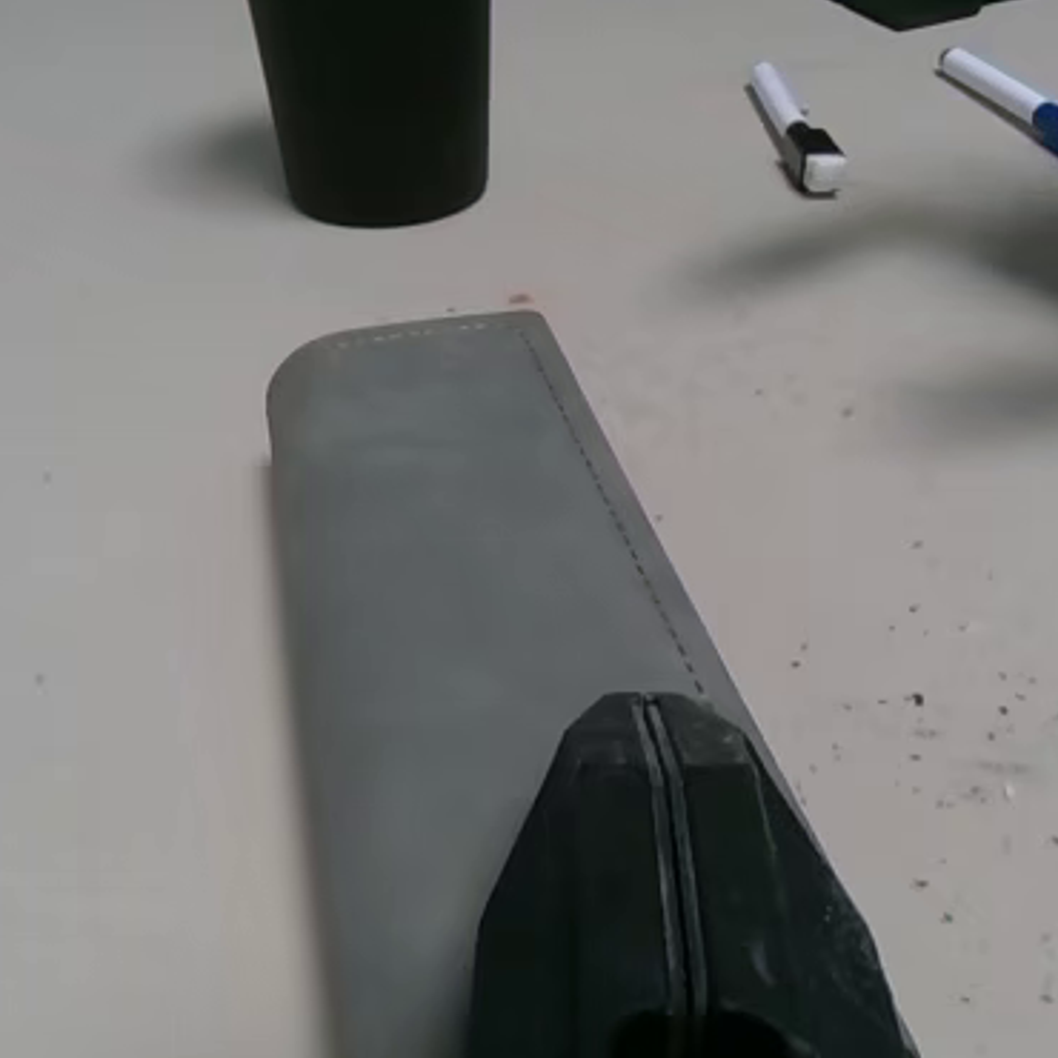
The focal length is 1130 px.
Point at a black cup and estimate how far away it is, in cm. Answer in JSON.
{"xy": [367, 4], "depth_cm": 27.4}
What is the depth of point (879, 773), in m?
0.164
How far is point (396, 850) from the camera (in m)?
0.118
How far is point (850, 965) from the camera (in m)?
0.082
